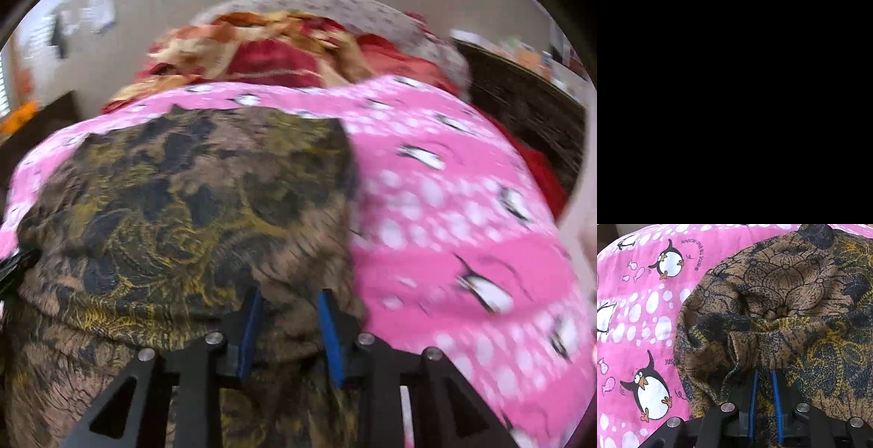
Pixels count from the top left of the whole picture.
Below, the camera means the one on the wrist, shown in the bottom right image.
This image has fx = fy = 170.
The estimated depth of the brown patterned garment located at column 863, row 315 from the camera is 106 millimeters.
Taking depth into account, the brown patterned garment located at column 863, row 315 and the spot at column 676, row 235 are 217 millimeters apart.
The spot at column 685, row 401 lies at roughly 115 millimeters from the camera.
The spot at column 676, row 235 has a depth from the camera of 182 millimeters.
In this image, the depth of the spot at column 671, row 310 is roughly 153 millimeters.
